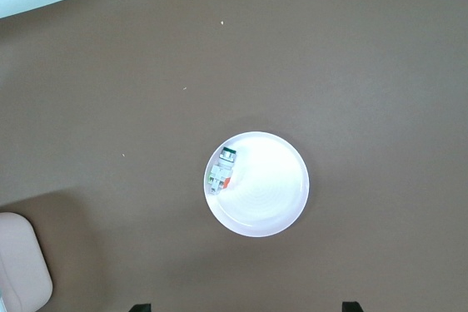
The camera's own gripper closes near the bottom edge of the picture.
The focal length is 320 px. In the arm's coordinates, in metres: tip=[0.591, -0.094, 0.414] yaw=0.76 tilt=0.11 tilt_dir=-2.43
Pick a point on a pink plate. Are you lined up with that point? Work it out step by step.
Pink plate: at (279, 199)
Going straight down, the gripper lands at: (284, 199)
Gap right in the image ≈ -0.009 m
Gap up in the image ≈ 0.002 m
Image right, in the arm's axes = (cos(yaw), sin(yaw)) = (cos(0.76), sin(0.76)) = (0.725, 0.689)
Image up, in the arm's axes = (-sin(yaw), cos(yaw)) = (-0.689, 0.725)
Move = gap right × image right + gap up × image up = -0.009 × (0.725, 0.689) + 0.002 × (-0.689, 0.725) = (-0.008, -0.005) m
New position = tip + move = (0.591, -0.094) + (-0.008, -0.005) = (0.583, -0.099) m
Length of the move = √((-0.008)² + (-0.005)²) = 0.009 m
Lined up (within 0.02 m)? 0.009 < 0.02, so yes
